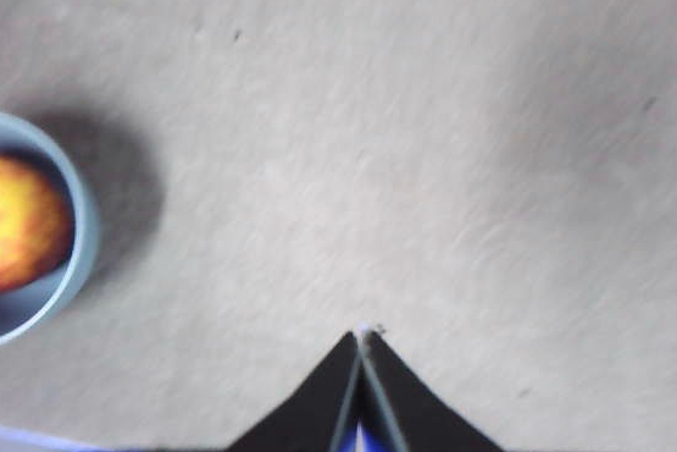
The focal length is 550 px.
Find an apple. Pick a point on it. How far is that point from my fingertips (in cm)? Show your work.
Where the fingertips would meet: pixel (363, 345), depth ≈ 13.4 cm
Apple: pixel (16, 215), depth ≈ 26.8 cm
Forward = object depth − fingertip depth = 26.8 − 13.4 = 13.4 cm
Right of the fingertips ≈ -16.8 cm
Down from the fingertips ≈ -3.7 cm
Total distance = √(forward² + right² + down²) = √(13.4² + (-16.8)² + (-3.7)²) = 21.8 cm
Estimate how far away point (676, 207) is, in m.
0.327
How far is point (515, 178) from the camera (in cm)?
32.9
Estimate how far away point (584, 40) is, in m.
0.337
